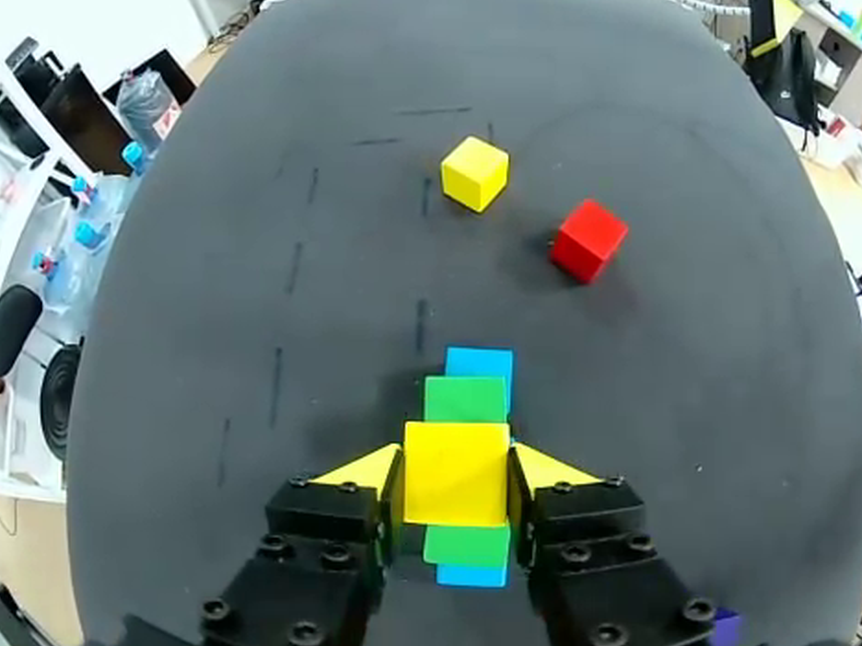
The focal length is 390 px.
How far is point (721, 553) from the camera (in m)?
0.152
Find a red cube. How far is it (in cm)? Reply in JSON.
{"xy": [590, 238], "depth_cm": 20.1}
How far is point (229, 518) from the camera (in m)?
0.173
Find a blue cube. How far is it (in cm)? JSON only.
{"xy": [463, 359], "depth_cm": 17.8}
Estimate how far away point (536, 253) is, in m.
0.233
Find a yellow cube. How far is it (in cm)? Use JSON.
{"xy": [476, 170], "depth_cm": 22.2}
